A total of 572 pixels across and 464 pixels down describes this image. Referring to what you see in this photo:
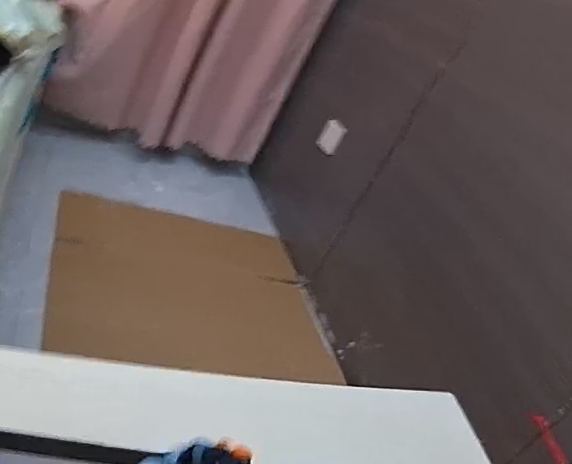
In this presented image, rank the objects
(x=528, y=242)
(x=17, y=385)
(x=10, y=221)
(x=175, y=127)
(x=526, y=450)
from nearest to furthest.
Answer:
(x=17, y=385)
(x=526, y=450)
(x=528, y=242)
(x=10, y=221)
(x=175, y=127)

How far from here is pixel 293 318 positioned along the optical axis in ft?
4.037

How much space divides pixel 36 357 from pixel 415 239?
35.29 inches

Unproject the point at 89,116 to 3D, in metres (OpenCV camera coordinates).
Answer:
(-0.631, -0.412, 1.532)

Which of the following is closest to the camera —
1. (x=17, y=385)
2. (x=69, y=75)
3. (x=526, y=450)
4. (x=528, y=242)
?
(x=17, y=385)

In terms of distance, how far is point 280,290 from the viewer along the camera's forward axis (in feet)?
4.315

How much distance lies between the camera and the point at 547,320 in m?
0.732

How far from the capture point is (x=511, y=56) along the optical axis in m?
0.926

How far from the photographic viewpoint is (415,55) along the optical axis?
1.195 metres

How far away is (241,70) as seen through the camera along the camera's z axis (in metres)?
1.580

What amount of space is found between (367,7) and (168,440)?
146.9cm

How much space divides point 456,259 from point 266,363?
0.460 metres

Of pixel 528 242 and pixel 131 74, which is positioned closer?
pixel 528 242

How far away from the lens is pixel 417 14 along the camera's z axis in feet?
4.006

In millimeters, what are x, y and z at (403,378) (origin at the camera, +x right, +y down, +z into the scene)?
(246, 294, 972)

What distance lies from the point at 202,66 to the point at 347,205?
660 millimetres

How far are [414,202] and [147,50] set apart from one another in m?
0.951

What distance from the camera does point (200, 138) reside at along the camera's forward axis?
169.3 centimetres

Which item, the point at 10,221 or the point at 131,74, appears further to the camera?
the point at 131,74

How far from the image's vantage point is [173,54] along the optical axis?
4.747 feet

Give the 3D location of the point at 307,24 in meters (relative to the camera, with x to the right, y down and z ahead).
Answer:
(0.083, -0.706, 1.563)

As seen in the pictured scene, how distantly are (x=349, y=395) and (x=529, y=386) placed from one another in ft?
1.653
